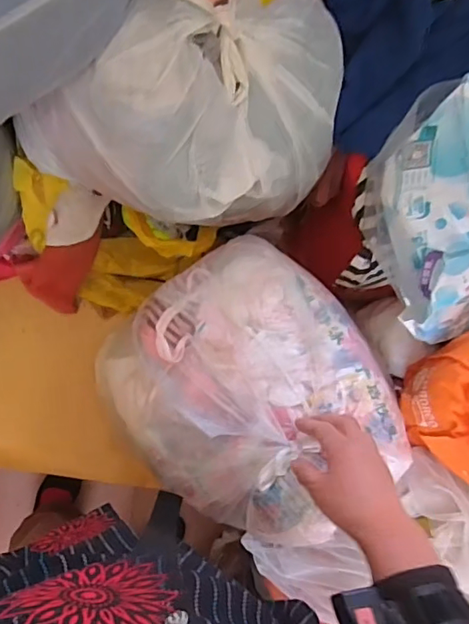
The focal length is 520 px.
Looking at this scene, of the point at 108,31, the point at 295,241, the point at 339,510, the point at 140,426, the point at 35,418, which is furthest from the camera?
the point at 295,241

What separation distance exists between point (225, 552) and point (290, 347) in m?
0.767

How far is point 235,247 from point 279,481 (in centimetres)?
27.4

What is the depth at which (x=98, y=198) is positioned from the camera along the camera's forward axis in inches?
28.00

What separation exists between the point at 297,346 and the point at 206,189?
0.658 feet

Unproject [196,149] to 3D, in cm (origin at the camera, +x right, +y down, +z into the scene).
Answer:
(-4.5, -16.8, 58.8)

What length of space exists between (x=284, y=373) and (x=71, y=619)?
38.7 cm

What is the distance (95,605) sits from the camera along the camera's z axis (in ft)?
0.796

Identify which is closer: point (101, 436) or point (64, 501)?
point (101, 436)

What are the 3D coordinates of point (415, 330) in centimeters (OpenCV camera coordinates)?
(21.3, 2.9, 66.7)

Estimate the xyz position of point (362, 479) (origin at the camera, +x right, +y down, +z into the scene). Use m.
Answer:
(0.114, 0.153, 0.469)

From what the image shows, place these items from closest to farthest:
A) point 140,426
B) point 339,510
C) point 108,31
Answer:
point 339,510 < point 108,31 < point 140,426

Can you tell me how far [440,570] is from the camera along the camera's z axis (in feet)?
1.329

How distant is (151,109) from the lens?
0.570 meters

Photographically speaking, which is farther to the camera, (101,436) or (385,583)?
(101,436)

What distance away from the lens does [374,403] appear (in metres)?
0.601

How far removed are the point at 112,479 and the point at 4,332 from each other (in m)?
0.272

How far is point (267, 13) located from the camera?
0.617m

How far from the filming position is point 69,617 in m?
0.229

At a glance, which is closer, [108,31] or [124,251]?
[108,31]

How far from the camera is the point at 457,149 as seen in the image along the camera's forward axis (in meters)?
0.598

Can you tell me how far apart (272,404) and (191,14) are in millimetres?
402

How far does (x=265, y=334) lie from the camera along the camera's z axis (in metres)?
0.592
